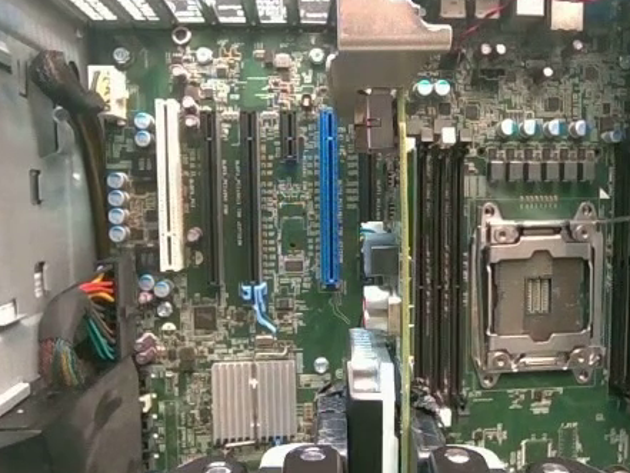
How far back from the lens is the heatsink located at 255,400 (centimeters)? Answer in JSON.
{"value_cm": 30.3}
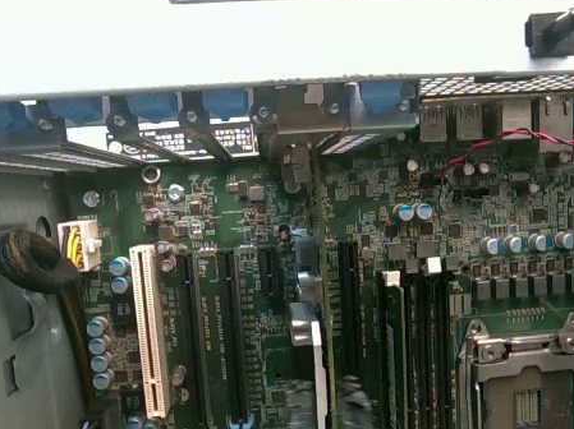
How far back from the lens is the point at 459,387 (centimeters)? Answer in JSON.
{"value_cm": 26.2}
